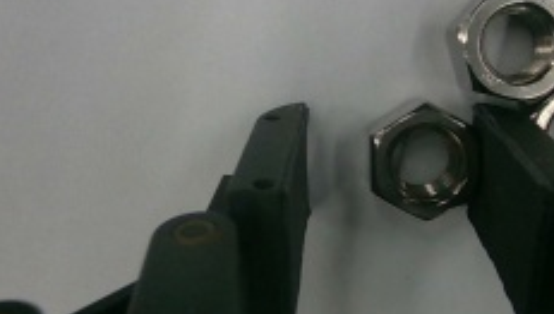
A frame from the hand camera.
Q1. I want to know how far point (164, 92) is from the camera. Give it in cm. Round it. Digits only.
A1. 11

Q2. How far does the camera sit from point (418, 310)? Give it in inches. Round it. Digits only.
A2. 5

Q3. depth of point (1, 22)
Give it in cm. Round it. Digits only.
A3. 11

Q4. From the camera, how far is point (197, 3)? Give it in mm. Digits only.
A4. 107

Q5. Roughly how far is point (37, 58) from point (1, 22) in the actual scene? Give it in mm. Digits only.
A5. 10

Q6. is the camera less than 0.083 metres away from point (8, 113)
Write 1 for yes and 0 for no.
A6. 0

